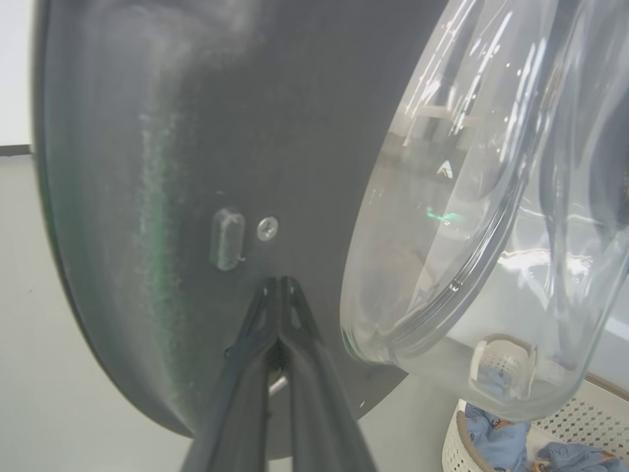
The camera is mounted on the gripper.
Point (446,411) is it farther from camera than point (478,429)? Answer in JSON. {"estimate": true}
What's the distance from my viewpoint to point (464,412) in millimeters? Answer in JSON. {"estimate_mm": 459}
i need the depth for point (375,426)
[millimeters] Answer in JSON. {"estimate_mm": 532}
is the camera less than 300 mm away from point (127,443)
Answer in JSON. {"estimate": false}
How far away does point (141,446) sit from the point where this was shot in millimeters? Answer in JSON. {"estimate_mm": 447}
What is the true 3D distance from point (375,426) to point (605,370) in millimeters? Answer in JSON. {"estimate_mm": 342}
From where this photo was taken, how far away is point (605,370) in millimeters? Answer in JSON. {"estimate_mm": 483}
